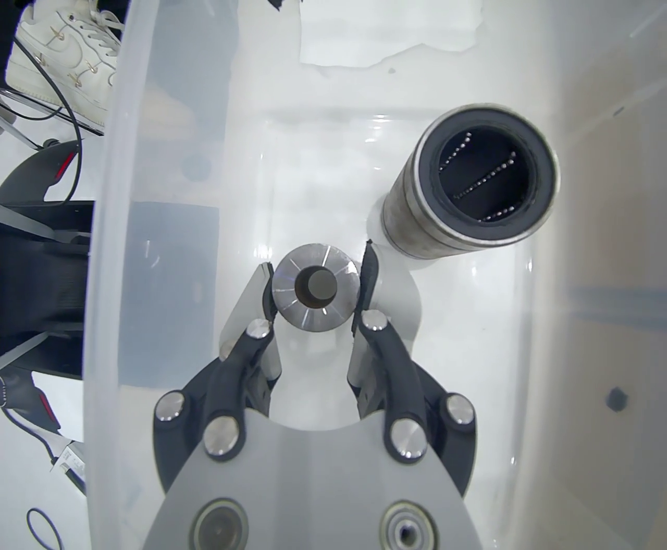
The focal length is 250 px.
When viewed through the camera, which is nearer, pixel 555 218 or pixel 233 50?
pixel 555 218

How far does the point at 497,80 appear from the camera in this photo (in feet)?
0.497

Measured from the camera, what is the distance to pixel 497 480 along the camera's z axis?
139 mm

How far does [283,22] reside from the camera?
0.549 feet

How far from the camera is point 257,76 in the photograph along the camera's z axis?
0.531ft

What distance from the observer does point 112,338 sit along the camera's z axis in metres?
0.063

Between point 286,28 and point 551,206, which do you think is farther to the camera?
point 286,28

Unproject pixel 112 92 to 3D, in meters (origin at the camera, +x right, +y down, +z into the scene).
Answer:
(-0.060, -0.048, 0.066)

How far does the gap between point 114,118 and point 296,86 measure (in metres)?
0.127

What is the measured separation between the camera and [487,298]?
14.6 centimetres

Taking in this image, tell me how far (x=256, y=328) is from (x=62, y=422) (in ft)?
2.075

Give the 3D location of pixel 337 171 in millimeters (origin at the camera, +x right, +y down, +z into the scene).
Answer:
(7, -57, 158)

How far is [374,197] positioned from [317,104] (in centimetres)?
7.1

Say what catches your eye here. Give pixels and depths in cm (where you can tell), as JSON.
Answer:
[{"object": "small metal ring", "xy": [316, 292]}, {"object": "big round bearing", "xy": [469, 182], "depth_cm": 11.2}]

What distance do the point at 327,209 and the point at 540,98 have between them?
0.155m

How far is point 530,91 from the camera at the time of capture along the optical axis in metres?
0.148

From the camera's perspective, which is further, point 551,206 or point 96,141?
point 96,141

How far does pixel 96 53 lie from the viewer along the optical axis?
0.238m
